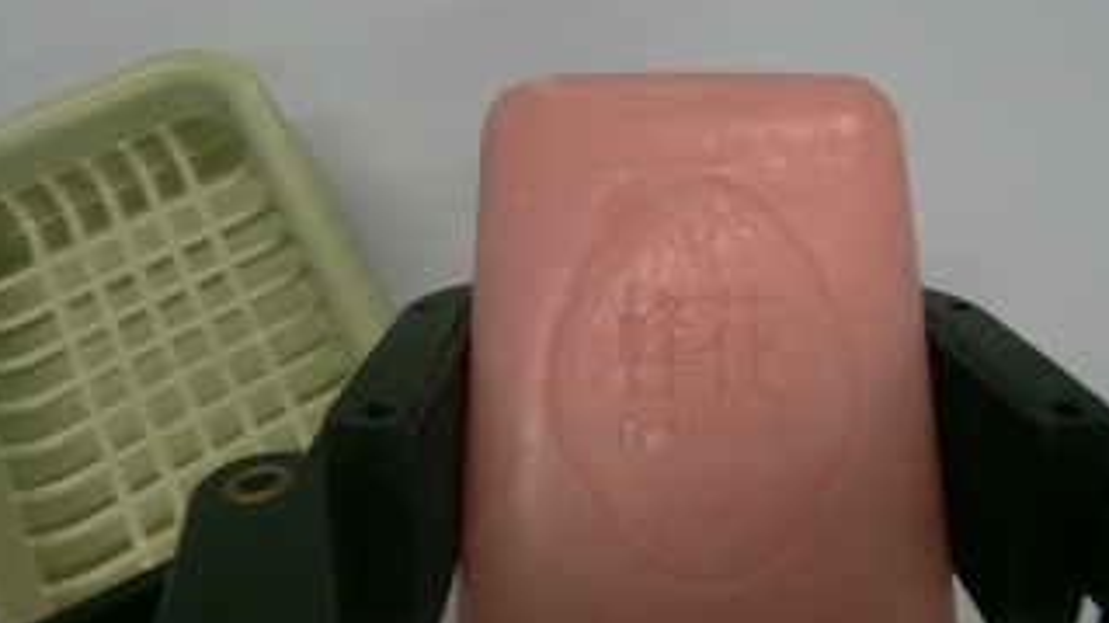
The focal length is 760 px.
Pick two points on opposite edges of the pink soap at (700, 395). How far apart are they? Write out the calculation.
Real size ≈ 4.6 cm
Edges: (471, 395), (929, 395)
Size in pixels = 929 - 471 = 458 px
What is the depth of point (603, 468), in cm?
6.9
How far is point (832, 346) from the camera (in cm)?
7.2
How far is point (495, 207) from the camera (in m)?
0.08
